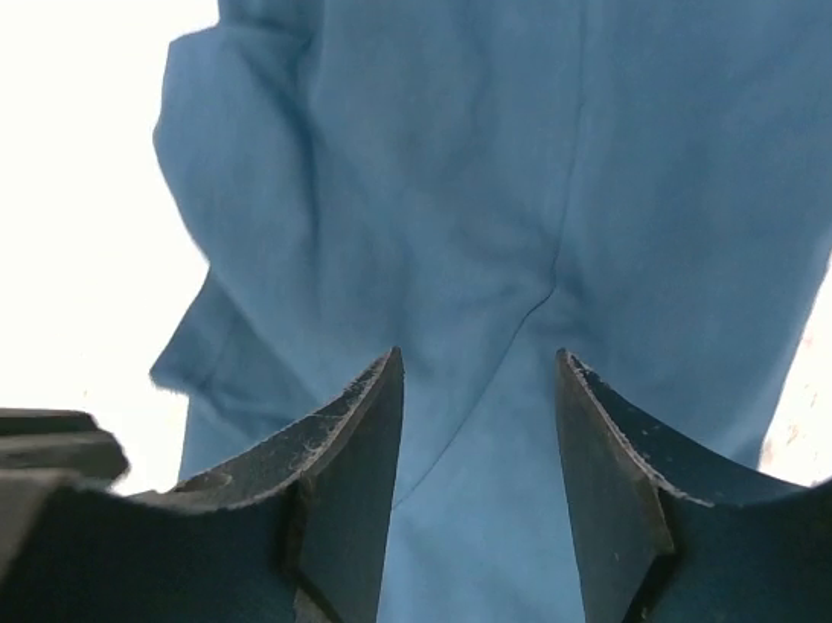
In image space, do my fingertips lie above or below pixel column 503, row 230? Below.
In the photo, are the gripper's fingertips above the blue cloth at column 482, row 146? No.
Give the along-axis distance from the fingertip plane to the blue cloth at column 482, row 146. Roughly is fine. 8 centimeters.
